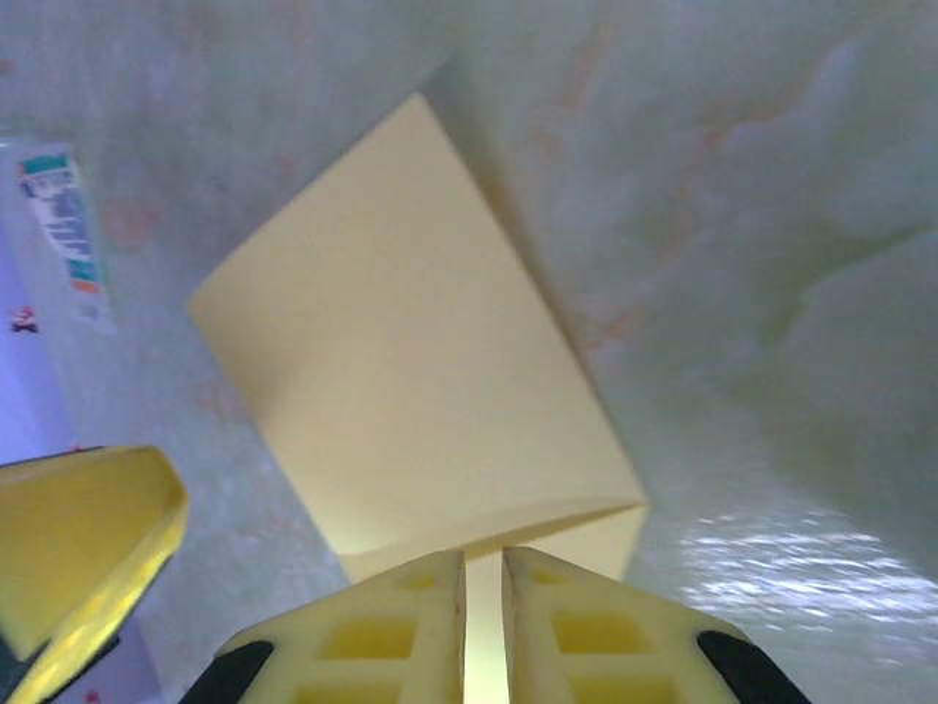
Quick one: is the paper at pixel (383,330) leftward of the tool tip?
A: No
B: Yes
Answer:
B
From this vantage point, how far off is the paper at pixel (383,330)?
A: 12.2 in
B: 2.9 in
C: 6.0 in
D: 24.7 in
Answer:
C
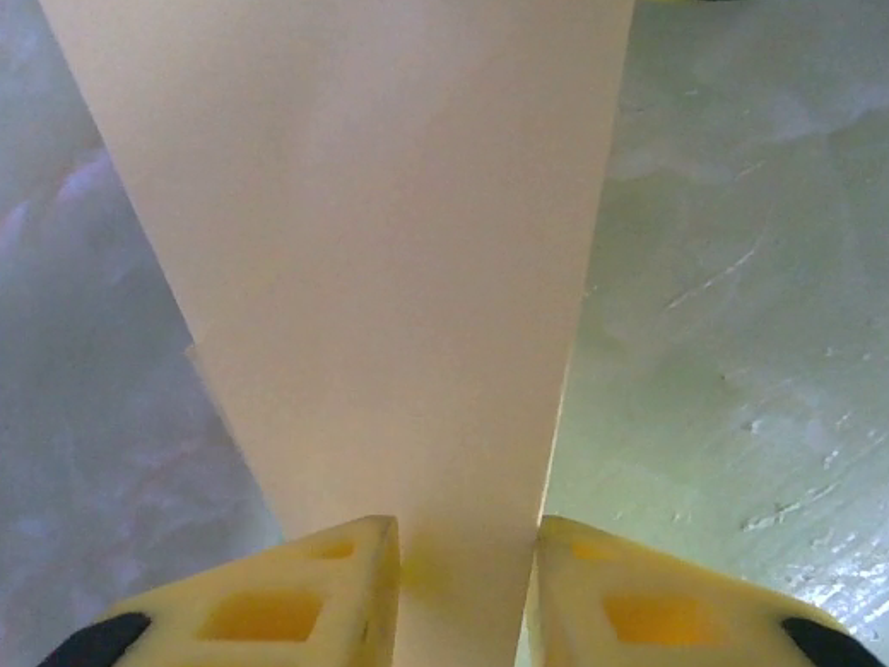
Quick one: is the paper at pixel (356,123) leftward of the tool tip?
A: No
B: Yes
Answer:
B
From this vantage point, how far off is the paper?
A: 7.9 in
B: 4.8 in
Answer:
B
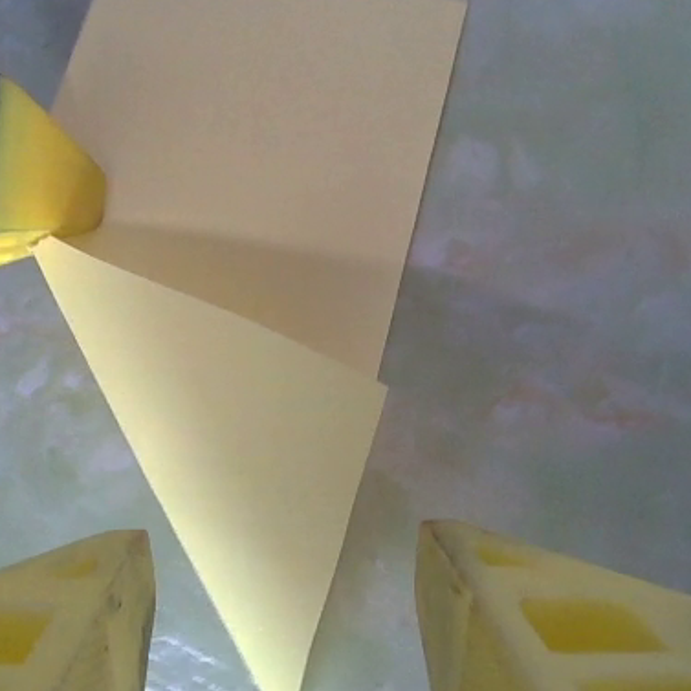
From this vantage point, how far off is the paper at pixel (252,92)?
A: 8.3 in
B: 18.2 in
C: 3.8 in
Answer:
A
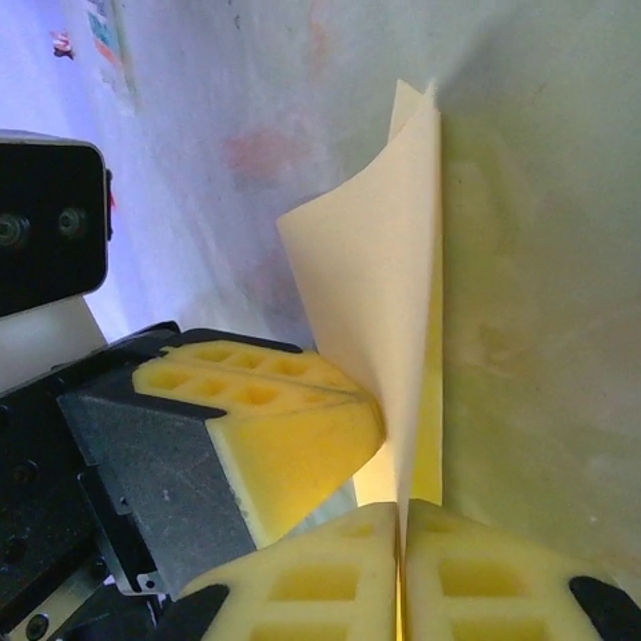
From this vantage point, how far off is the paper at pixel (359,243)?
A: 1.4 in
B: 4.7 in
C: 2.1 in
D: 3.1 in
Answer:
B
